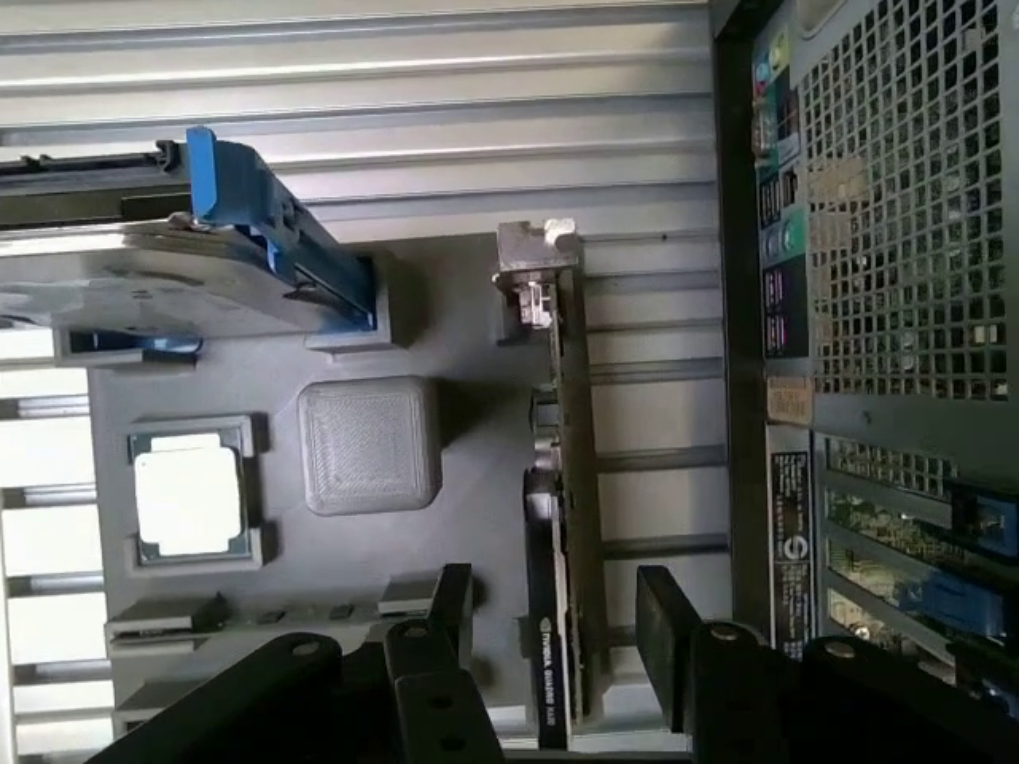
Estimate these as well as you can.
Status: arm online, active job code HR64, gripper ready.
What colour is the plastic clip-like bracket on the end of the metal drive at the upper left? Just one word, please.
Blue

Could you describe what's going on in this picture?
A black gripper reaches in from the bottom towards computer parts held in a grey tray on a ribbed, light-coloured surface. The tray holds a square processor, a thin upright circuit card and a metal drive with a blue bracket, with a rounded grey block in the middle. On the right is a computer case with a mesh panel and a row of ports.

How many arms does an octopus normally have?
An octopus normally has eight arms.

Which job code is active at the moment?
Job code HR64

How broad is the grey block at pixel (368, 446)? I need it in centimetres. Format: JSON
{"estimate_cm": 2.9}

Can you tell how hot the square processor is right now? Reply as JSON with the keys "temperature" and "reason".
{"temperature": null, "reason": "A photo can't show how hot the processor is."}

